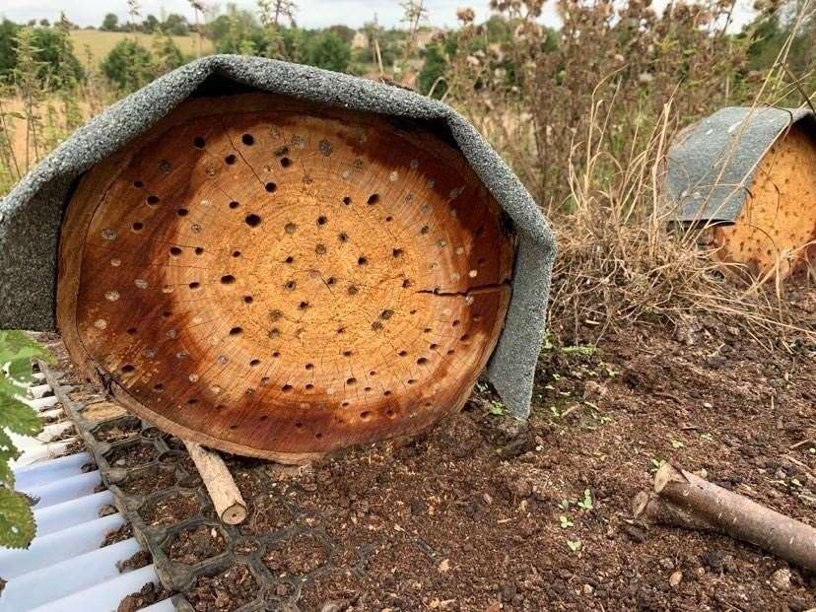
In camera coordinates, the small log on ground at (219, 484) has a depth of 57.1 cm.
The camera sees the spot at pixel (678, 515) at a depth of 54.8 cm.
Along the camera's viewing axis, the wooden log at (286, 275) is 55.8 cm out.
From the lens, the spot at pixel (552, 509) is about 57.3 cm away.
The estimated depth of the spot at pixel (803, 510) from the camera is 57.4 cm.
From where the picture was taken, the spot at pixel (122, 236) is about 51.5 cm away.
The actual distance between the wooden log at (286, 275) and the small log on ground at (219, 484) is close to 14.6 cm.
